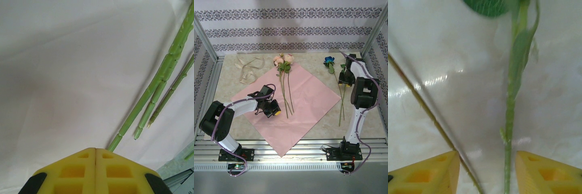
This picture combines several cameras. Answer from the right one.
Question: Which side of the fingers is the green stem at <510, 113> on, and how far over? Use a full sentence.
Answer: To be in line with the green stem at <510, 113>, the fingertips should slide 1.6 cm to the right.

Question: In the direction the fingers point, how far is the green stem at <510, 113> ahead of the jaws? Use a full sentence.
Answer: The approach depth from the fingertips to the green stem at <510, 113> is about 2.8 cm.

